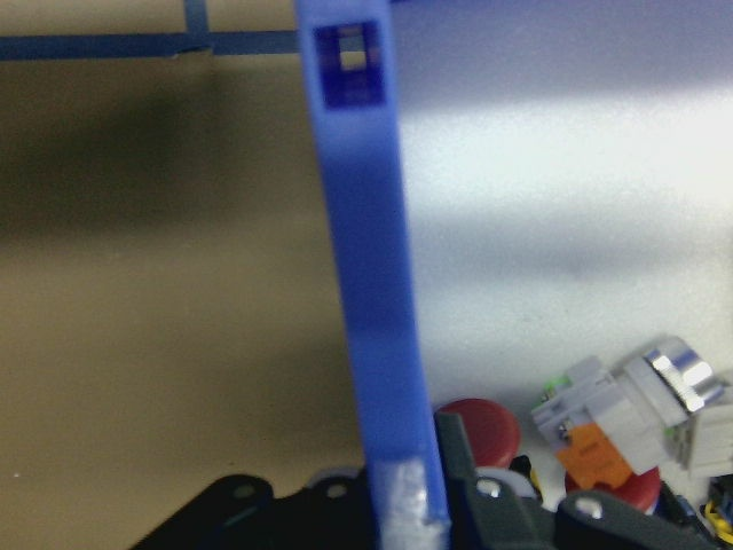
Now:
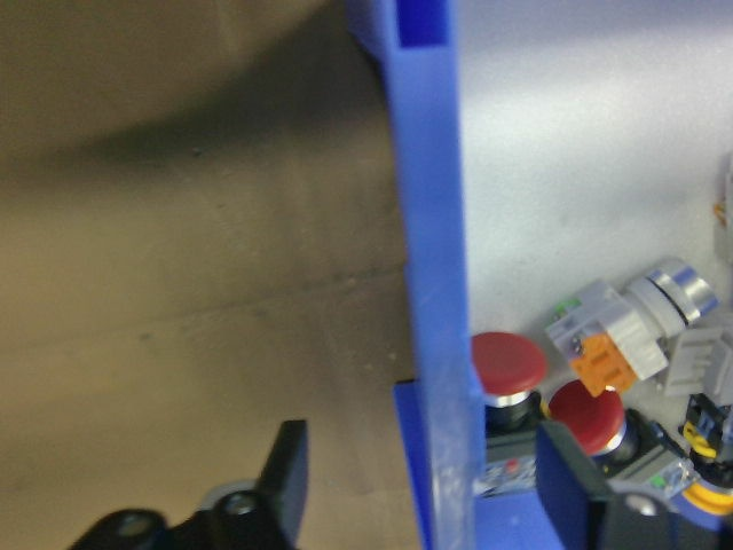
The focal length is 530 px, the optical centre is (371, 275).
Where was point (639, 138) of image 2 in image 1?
out of view
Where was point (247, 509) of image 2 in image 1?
on the gripper
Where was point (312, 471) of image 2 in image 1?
out of view
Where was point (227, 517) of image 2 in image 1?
on the gripper
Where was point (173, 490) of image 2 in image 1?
out of view
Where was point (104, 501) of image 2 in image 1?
out of view
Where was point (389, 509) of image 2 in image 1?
out of view
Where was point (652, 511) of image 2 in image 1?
on the gripper
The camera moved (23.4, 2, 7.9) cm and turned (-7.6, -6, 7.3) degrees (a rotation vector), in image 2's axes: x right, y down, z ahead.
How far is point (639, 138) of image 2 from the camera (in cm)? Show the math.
Match in image 1: out of view, so can't triangulate
Depth by eye ≈ 21.7 cm
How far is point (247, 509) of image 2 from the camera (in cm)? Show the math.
Match in image 1: it moves with the camera, so can't triangulate
Depth by eye ≈ 11.4 cm
